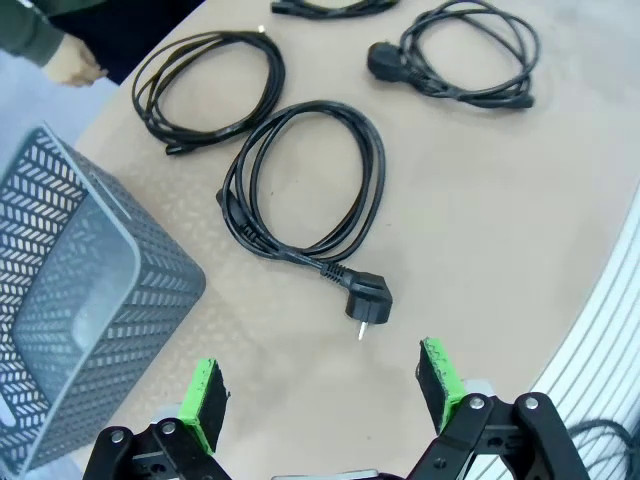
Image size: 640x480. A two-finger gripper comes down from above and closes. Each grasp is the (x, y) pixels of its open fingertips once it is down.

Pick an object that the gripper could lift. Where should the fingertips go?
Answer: [[291, 225], [292, 281]]

